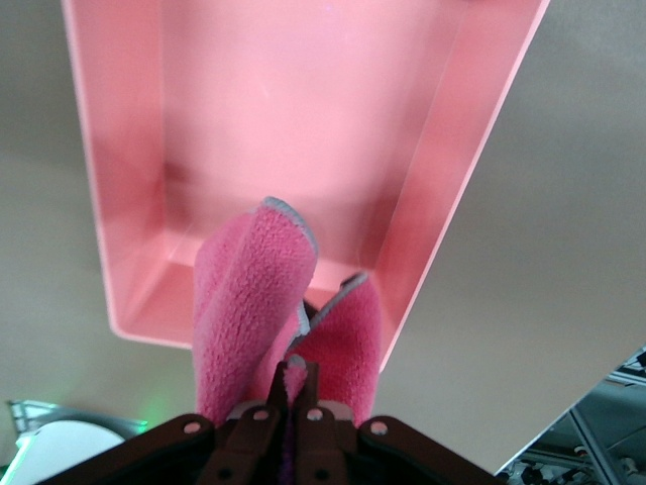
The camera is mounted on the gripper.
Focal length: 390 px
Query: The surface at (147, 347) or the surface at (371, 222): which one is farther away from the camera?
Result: The surface at (147, 347)
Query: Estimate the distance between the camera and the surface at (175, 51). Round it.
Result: 30cm
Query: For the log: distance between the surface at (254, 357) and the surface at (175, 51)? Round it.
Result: 26cm
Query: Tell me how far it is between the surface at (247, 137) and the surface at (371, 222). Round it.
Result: 14cm
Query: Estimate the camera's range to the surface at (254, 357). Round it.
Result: 15cm
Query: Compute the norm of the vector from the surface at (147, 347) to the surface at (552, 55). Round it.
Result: 52cm
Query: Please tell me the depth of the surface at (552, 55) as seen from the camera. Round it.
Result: 30cm
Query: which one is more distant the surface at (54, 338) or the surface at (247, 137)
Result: The surface at (54, 338)
